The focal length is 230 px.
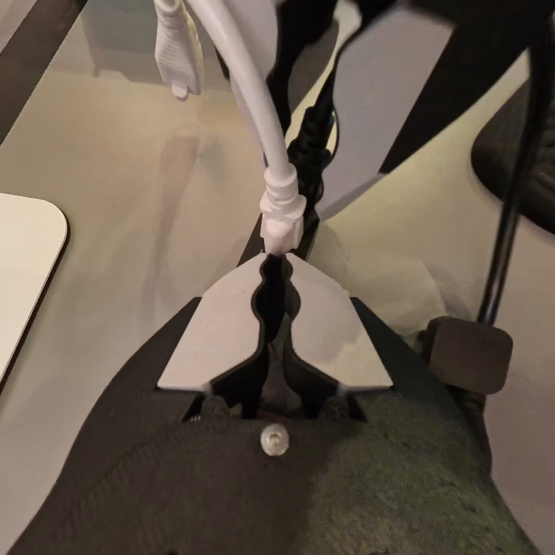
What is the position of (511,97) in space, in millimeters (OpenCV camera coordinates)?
(215, -165, 214)

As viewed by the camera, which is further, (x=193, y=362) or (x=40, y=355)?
(x=40, y=355)

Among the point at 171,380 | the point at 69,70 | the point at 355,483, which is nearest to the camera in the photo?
the point at 355,483

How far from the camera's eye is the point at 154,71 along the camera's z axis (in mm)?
216

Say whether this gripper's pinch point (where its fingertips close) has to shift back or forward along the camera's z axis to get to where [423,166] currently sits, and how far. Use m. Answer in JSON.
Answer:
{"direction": "forward", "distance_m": 0.056}

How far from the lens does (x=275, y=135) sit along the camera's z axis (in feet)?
0.267

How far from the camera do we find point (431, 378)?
65 mm

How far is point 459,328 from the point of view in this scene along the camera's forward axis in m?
0.119

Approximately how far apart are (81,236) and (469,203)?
302mm

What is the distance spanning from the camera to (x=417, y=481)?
43mm

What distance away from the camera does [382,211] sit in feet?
0.607

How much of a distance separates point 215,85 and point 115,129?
9.6 cm

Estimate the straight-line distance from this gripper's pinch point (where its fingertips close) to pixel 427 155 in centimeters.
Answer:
17.1

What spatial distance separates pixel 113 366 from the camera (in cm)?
14.7

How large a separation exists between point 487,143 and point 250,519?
0.921 feet

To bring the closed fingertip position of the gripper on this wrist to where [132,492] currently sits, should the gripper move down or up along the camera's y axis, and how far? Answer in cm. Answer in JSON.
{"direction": "down", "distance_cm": 5.0}

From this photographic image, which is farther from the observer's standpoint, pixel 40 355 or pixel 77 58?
pixel 77 58

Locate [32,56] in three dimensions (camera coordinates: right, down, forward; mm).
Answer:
(-227, -204, 215)

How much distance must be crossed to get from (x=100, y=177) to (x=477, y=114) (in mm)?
335

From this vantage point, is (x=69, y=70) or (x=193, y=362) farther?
(x=69, y=70)

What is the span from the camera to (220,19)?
0.063 metres

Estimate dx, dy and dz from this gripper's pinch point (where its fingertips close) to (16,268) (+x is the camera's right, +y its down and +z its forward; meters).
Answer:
(-0.177, 0.005, 0.015)

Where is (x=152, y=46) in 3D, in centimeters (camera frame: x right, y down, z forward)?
(-12.0, -22.3, 22.5)

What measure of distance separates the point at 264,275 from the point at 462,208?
0.182m

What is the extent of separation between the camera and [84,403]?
0.141 metres

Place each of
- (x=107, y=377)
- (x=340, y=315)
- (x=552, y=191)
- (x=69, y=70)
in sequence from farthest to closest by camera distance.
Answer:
(x=69, y=70), (x=552, y=191), (x=107, y=377), (x=340, y=315)
